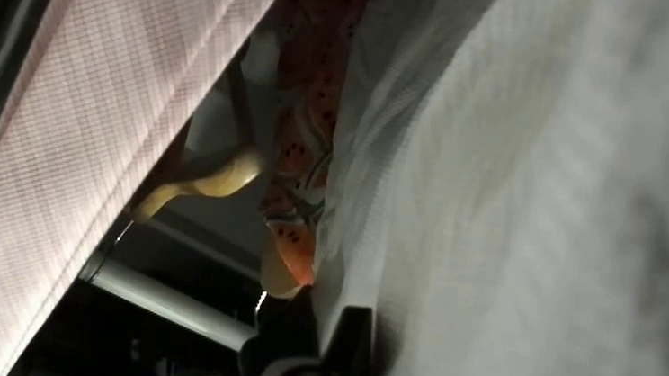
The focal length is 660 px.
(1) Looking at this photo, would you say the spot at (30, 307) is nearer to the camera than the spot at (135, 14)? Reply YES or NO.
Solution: NO
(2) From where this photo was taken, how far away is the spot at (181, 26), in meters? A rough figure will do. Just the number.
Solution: 0.12
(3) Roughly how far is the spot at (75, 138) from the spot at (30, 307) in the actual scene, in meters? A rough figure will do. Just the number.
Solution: 0.04
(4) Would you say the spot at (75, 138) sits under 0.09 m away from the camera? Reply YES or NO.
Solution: NO
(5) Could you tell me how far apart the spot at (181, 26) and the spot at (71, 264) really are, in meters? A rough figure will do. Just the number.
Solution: 0.06
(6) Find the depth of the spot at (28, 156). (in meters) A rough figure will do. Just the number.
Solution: 0.12
